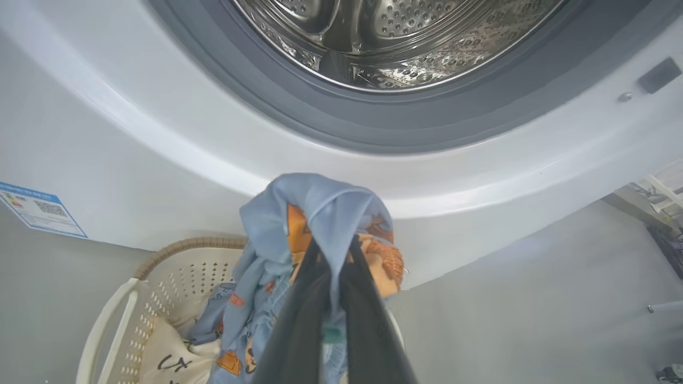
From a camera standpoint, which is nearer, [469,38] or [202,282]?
[202,282]

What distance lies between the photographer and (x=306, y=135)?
21.7cm

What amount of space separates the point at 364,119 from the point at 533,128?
14.0 cm

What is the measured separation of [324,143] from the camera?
225 millimetres

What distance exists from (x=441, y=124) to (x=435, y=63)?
0.970ft

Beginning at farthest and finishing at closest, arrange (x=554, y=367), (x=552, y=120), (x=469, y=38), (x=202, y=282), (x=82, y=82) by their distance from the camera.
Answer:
(x=554, y=367)
(x=469, y=38)
(x=202, y=282)
(x=552, y=120)
(x=82, y=82)

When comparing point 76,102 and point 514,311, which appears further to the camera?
point 514,311

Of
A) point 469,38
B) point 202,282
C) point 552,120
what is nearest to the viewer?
point 552,120

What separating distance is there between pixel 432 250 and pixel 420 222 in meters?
0.089

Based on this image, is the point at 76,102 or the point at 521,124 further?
the point at 521,124

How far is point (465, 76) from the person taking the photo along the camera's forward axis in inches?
9.74

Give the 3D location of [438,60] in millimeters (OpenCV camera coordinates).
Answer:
(171, -213, 453)

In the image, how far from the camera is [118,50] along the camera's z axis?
15.4cm

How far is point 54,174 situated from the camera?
0.723 ft

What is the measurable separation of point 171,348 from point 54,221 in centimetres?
19.8

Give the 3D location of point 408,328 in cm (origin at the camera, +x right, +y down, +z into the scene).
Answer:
(12.7, 27.1, 48.6)

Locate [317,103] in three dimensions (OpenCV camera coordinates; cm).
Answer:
(-1.8, -6.2, 20.6)

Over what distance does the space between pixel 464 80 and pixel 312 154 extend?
15.8 cm

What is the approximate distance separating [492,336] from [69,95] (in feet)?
2.467

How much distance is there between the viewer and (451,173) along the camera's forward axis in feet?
0.843

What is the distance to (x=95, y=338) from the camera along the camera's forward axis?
0.632 feet

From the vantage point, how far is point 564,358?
618mm

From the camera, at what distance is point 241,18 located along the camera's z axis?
19.8 centimetres
